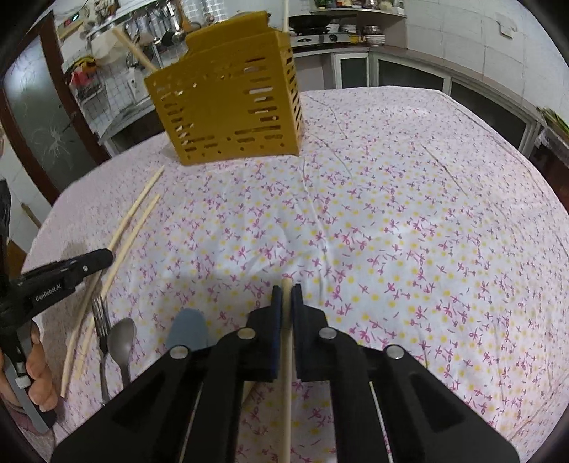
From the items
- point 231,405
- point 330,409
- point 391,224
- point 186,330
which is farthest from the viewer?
point 391,224

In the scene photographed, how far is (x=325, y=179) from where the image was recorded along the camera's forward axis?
18.5 cm

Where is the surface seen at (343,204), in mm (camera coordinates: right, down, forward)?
(45, -23, 164)

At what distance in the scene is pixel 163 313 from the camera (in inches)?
5.24

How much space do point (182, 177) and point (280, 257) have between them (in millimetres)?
167

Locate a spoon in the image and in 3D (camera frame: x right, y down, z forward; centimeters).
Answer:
(123, 337), at (-12.5, 8.0, 12.1)

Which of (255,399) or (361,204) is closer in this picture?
(255,399)

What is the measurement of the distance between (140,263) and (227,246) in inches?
3.51

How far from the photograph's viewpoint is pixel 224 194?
196 millimetres

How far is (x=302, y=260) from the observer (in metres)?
0.14

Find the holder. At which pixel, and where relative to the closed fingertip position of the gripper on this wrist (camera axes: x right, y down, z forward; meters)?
[231,106], offset (-0.053, -0.161, 0.055)

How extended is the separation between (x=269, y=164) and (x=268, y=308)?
0.16 meters

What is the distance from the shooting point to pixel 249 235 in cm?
16.3

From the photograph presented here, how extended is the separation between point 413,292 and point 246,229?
12.5 cm

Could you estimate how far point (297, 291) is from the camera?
0.358ft

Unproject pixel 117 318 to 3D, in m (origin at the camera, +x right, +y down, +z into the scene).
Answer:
(-0.141, 0.071, 0.134)

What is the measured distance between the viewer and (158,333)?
12.4 cm

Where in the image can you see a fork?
(101, 320)

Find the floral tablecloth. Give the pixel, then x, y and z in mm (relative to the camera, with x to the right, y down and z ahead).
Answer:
(391, 213), at (79, -15, 150)

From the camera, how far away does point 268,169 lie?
0.682ft

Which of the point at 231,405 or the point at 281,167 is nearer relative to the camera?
the point at 231,405

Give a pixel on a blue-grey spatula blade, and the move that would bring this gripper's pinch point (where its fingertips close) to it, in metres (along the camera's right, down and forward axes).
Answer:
(187, 327), offset (-0.060, 0.020, -0.014)
